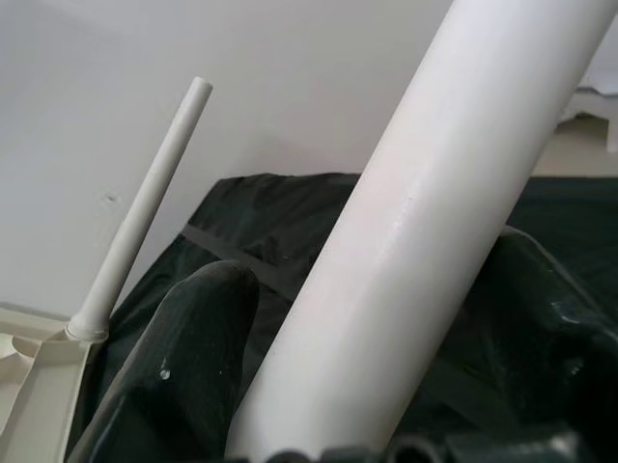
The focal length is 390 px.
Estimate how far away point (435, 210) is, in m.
0.074
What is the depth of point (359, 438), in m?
0.073
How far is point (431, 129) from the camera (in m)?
0.077
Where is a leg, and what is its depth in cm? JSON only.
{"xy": [406, 242], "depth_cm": 7.4}
